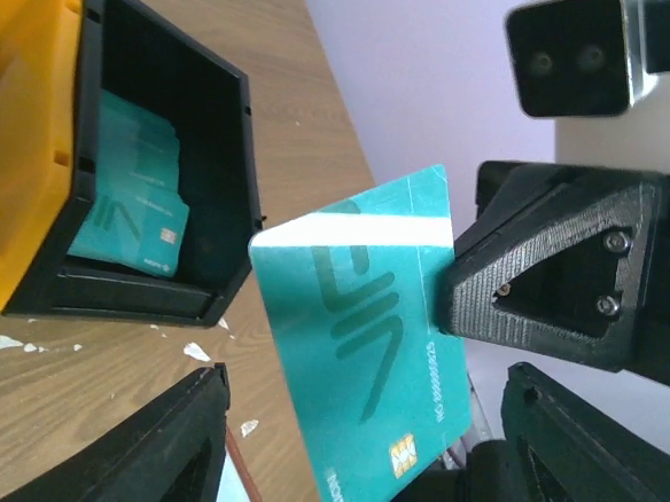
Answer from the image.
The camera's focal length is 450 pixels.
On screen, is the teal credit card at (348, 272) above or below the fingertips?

above

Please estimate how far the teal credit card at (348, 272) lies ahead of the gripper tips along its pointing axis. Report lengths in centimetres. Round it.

1

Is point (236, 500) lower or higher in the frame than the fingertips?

lower

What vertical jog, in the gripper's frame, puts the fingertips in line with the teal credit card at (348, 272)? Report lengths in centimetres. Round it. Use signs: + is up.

2

